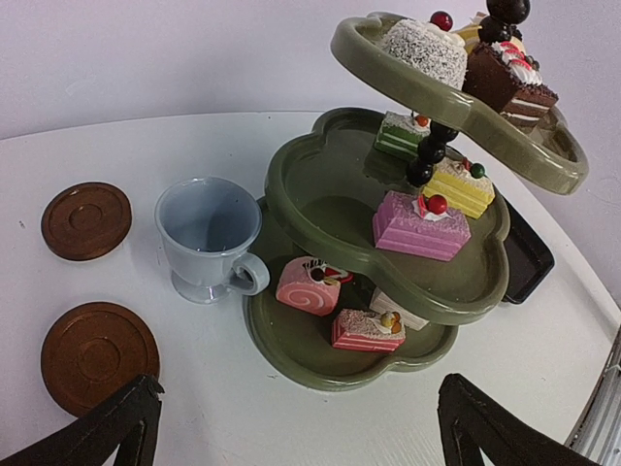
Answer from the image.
**If you measured straight from the spot at (167, 308) to the spot at (39, 229) with a ruler, what would you get? Tell me briefly.**
Straight line: 18.5 centimeters.

**Can you tell how far the spot at (61, 343) is from the camera? Tell me briefly.**
The spot at (61, 343) sits about 22.5 centimeters away.

**What depth would a depth sensor at the camera report for the spot at (309, 176)? Tell me briefly.**
I'd say 26.2 centimeters.

**closest to cam between the spot at (461, 336) and the spot at (167, 308)? Tell me briefly.**
The spot at (167, 308) is in front.

**Straight-line distance, the spot at (309, 176) to the spot at (494, 383)? Tell me briefly.**
Looks like 32.7 centimeters.

**How much distance separates the camera from the spot at (39, 229)? Tell me briefly.**
About 29.3 centimeters.

**So how far is the spot at (255, 389) from the spot at (61, 343)? Tell me briefly.**
My estimate is 17.9 centimeters.

**What is the distance between the camera and the spot at (494, 383)? Tell me briefly.**
I'd estimate 32.1 centimeters.

